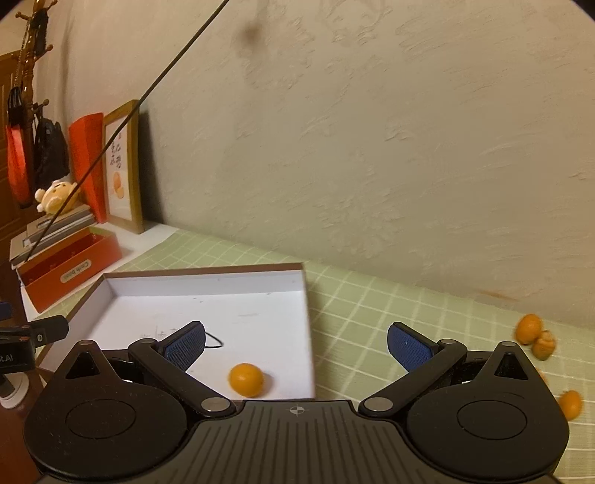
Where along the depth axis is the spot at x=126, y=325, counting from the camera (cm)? 33.1 centimetres.
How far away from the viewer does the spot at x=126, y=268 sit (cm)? 47.5 centimetres.
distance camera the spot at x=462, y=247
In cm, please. 33.7 centimetres.
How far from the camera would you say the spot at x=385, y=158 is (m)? 0.347 metres.
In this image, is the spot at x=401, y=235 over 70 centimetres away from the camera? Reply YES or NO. NO.
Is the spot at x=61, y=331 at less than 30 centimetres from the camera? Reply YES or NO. YES.
